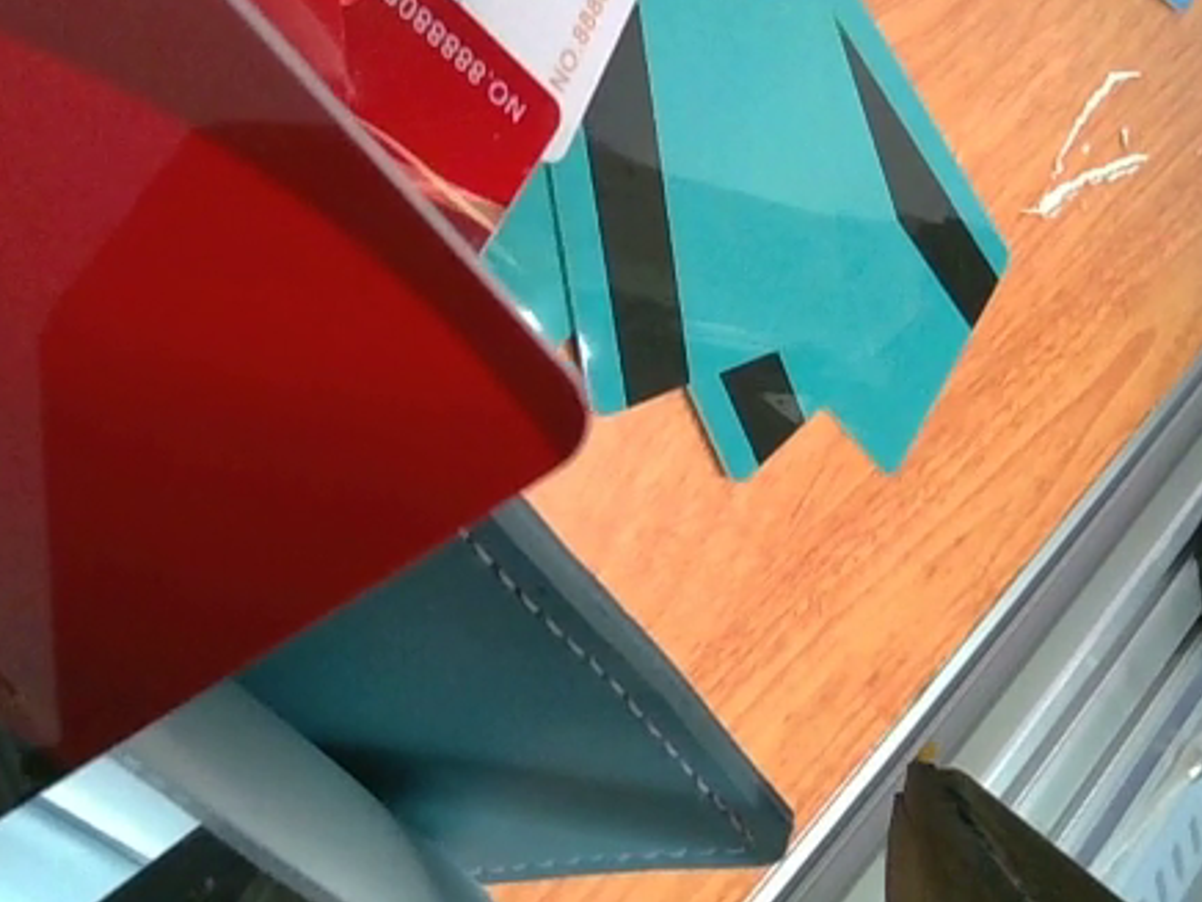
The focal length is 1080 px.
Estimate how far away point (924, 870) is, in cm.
9.1
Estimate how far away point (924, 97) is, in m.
0.19
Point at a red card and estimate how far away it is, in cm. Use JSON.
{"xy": [445, 97], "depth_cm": 12.9}
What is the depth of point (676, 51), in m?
0.15
